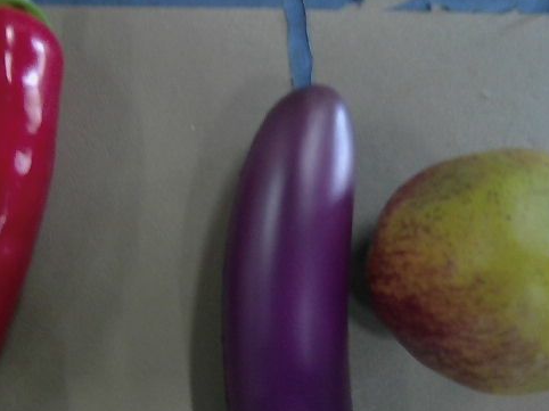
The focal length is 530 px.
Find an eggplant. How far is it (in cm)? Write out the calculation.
Pixel: (289, 230)
Endpoints: (224, 291), (348, 290)
Size in the image = √((348 − 224)² + (291 − 290)²) = 124 px
Actual size ≈ 4.0 cm
Depth = focal length × actual size ÷ size in the image = 530 × 4.0 ÷ 124 = 17.1 cm
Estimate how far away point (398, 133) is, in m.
0.214
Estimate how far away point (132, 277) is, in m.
0.188
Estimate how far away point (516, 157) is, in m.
0.155
